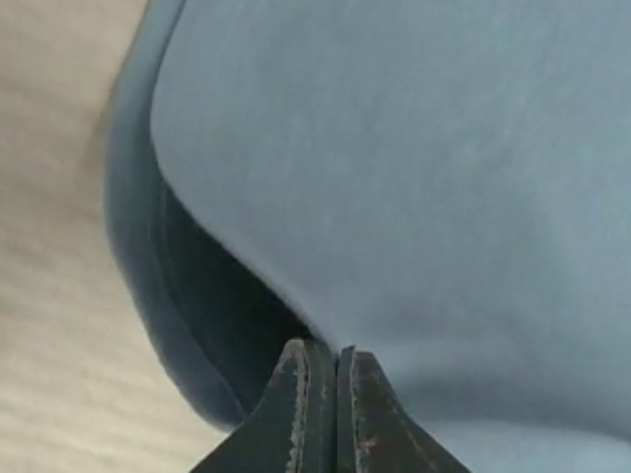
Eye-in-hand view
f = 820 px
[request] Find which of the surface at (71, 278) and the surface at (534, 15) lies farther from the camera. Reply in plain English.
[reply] Comparing the surface at (71, 278) with the surface at (534, 15), the object at greater depth is the surface at (534, 15).
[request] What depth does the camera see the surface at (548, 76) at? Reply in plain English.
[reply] The surface at (548, 76) appears at a camera distance of 11.9 inches.
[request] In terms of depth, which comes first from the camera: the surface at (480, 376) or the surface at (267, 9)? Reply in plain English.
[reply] Between the surface at (480, 376) and the surface at (267, 9), the one more in the foreground is the surface at (267, 9).
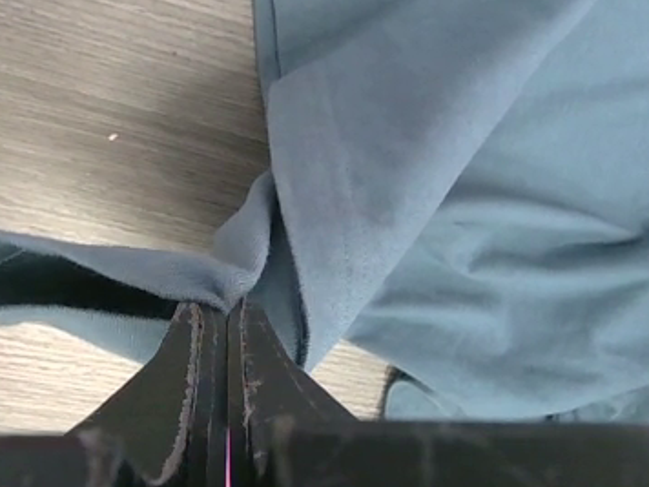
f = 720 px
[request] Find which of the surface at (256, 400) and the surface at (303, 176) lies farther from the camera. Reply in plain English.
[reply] Comparing the surface at (256, 400) with the surface at (303, 176), the object at greater depth is the surface at (303, 176).
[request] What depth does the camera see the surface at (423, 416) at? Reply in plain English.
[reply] The surface at (423, 416) appears at a camera distance of 14.7 inches.
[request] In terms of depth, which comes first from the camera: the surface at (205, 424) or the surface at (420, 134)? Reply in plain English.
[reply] Between the surface at (205, 424) and the surface at (420, 134), the one more in the foreground is the surface at (205, 424).
